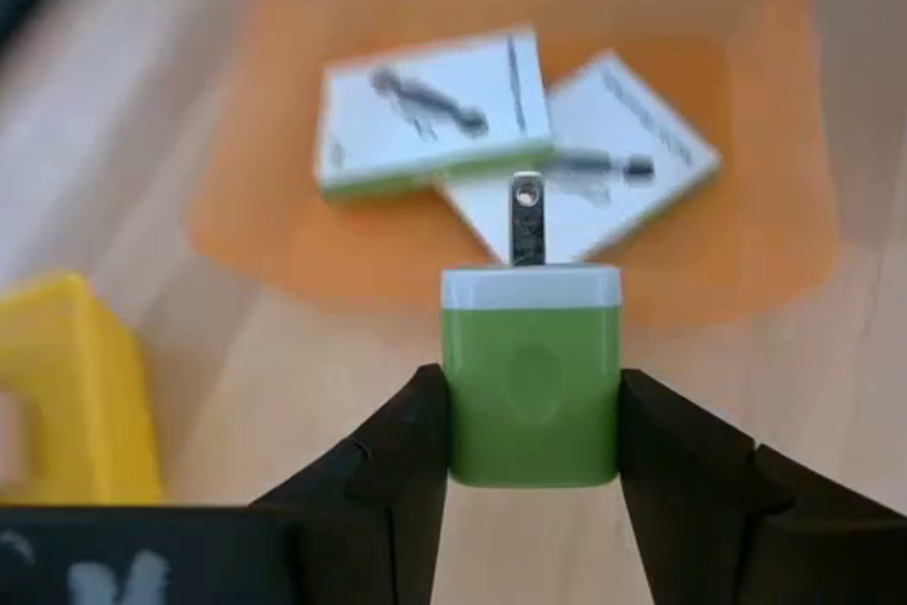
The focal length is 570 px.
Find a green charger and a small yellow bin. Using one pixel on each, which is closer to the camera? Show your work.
Green charger: at (530, 315), depth ≈ 9.6 cm
Small yellow bin: at (41, 345), depth ≈ 27.2 cm
Comparison: 9.6 < 27.2
Closer: green charger
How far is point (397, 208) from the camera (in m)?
0.300
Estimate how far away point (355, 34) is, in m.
0.345
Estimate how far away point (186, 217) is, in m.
0.311
